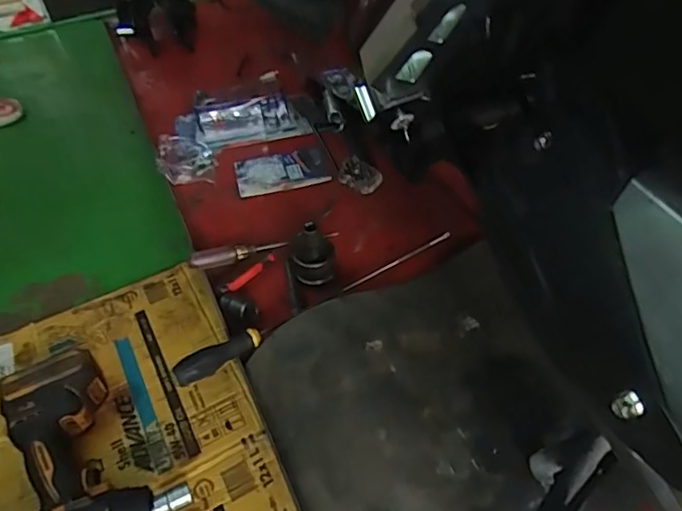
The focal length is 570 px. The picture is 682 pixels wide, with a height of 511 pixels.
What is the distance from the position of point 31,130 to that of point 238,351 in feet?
3.680

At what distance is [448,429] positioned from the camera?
0.545 m

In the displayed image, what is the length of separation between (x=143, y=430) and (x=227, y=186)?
373 millimetres

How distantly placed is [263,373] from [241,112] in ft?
1.803

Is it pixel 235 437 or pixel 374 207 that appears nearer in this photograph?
pixel 235 437

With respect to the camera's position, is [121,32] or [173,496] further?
[121,32]

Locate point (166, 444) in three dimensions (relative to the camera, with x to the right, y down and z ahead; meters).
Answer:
(-0.219, 0.237, 0.714)

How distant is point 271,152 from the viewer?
37.87 inches

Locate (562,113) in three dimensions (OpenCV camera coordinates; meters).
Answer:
(0.106, -0.068, 0.272)

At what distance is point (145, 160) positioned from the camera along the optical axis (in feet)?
4.349

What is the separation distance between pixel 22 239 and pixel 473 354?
941 mm

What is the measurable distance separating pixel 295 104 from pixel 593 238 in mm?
836

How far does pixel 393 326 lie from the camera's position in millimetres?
623

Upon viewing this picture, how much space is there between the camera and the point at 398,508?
486mm

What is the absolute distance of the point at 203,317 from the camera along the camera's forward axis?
85.8 centimetres

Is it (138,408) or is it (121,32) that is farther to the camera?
(121,32)

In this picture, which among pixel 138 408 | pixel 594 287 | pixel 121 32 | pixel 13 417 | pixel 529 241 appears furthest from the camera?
pixel 121 32

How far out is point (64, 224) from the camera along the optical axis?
1.161 m

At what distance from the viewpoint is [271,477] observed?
2.205 feet

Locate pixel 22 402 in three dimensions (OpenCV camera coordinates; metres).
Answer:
(-0.379, 0.175, 0.678)

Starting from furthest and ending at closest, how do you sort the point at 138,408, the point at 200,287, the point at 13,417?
the point at 200,287 → the point at 138,408 → the point at 13,417

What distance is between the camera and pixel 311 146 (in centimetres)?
94.8

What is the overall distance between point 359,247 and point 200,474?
0.341 m
